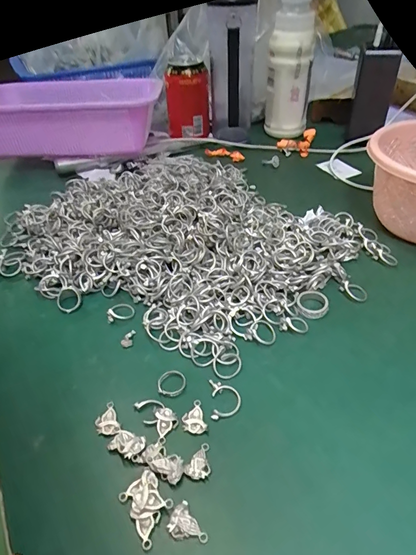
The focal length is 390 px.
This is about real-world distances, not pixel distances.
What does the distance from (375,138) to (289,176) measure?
15.8 centimetres

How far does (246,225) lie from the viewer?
0.398 meters

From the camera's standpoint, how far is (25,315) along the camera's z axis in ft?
1.126

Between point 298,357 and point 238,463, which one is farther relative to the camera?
point 298,357

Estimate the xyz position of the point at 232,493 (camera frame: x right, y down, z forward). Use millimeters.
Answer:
(14, 128, 228)

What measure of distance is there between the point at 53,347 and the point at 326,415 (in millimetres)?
218

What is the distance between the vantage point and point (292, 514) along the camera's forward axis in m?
0.219

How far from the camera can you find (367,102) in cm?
54.7

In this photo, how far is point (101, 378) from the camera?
0.978ft

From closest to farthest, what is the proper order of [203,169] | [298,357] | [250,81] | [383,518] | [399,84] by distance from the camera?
[383,518] → [298,357] → [203,169] → [250,81] → [399,84]

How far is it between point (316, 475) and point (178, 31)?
65.9cm

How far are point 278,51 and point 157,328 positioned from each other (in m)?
0.451

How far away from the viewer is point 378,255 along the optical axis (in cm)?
38.4

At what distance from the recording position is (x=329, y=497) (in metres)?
0.224

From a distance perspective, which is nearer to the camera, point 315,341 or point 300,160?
point 315,341

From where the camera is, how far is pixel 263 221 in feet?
1.340

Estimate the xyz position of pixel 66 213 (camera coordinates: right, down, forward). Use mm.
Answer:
(-152, -69, 415)

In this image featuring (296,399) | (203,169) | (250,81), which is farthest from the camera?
(250,81)

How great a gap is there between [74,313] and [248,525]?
22.0 centimetres

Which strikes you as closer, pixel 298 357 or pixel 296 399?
pixel 296 399

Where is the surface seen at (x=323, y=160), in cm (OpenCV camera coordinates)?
(17.0, -17.3, 57.1)

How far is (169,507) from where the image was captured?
219mm

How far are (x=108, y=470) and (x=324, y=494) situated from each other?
0.431ft
